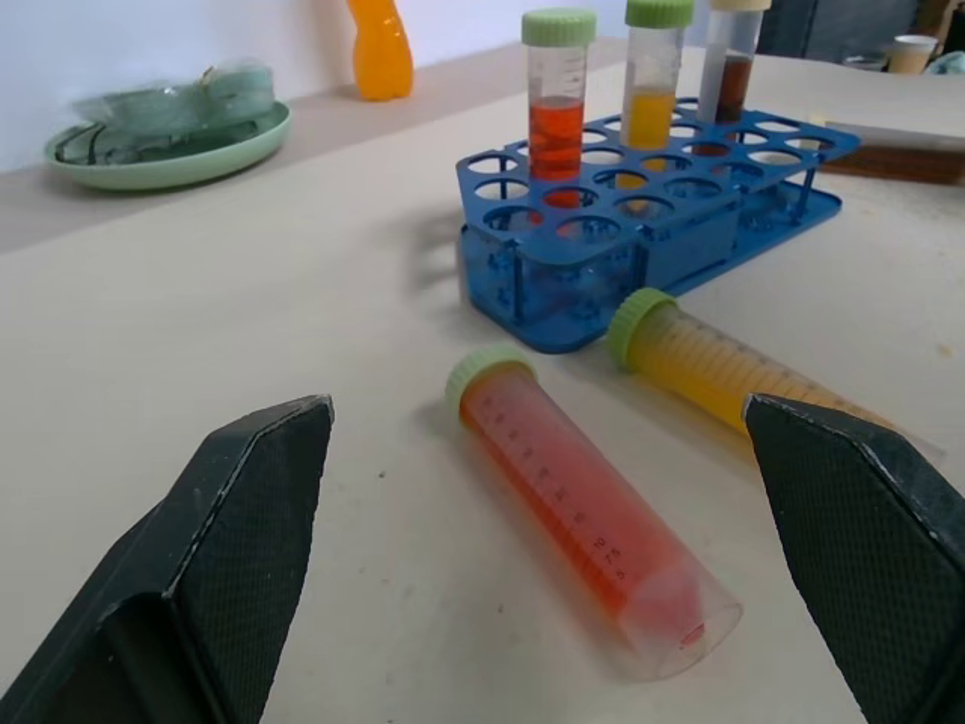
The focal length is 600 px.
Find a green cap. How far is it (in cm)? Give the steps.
Location: (558, 26)
Edges: (522, 27), (594, 27)
Apparent size = 594 - 522 = 72 px
Actual size ≈ 3.3 cm
Distance = focal length * actual size / apparent size = 600 * 3.3 / 72 = 27.5 cm
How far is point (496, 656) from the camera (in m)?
0.15
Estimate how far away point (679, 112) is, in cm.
39.6
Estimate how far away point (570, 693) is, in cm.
14.6
